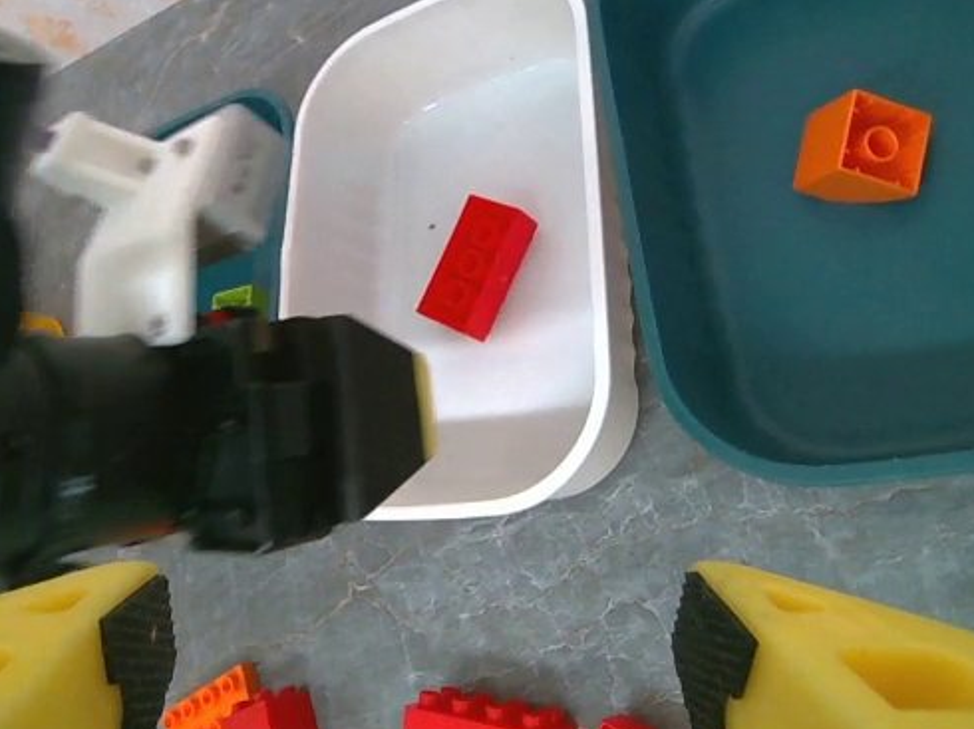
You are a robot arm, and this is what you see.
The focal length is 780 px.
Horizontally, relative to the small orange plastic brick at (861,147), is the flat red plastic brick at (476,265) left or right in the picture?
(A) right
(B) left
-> B
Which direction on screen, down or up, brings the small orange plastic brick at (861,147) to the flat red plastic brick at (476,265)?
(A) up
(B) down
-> B
